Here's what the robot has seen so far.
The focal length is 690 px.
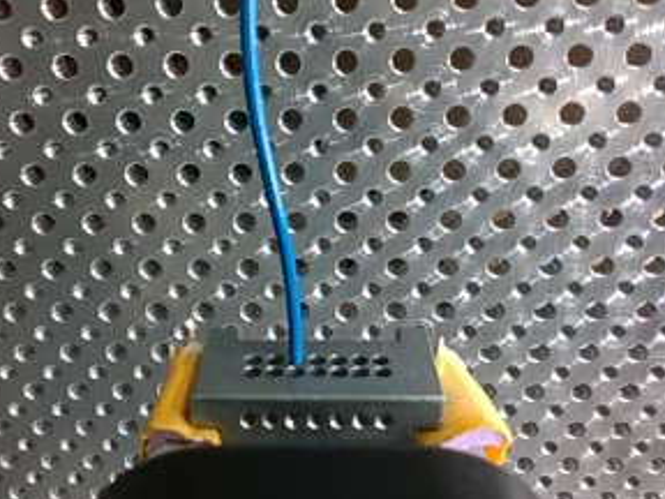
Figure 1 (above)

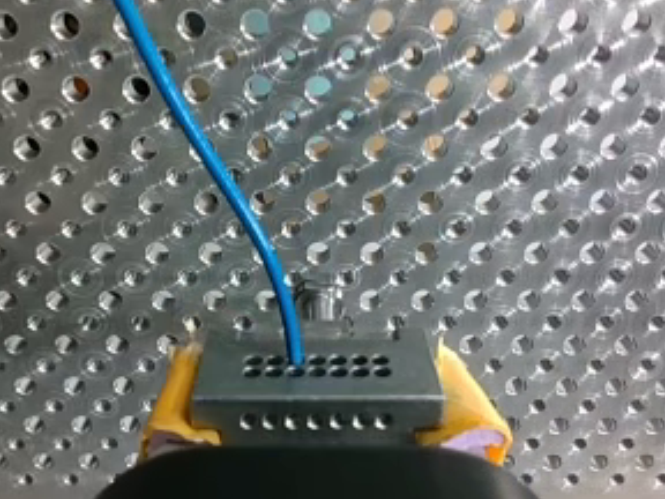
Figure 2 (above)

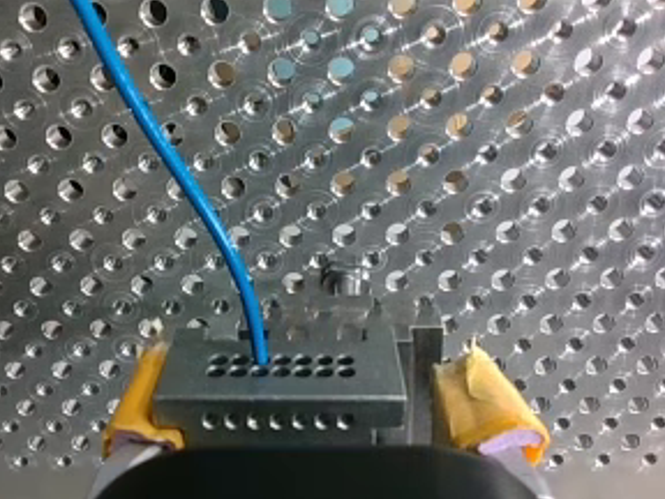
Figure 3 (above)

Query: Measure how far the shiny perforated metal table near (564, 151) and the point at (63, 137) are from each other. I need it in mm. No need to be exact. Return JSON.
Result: {"estimate_mm": 177}
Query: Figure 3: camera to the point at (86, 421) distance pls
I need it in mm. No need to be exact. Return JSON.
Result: {"estimate_mm": 303}
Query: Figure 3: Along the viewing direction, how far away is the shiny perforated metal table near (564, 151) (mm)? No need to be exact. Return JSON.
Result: {"estimate_mm": 248}
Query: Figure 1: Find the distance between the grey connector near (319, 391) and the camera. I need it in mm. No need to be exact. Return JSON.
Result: {"estimate_mm": 112}
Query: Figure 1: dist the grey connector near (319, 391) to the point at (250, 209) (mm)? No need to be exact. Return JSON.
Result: {"estimate_mm": 166}
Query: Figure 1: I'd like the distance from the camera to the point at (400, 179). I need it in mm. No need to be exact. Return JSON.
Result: {"estimate_mm": 267}
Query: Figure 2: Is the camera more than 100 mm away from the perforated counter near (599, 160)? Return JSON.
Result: {"estimate": true}
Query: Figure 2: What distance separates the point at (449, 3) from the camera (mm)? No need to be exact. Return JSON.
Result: {"estimate_mm": 223}
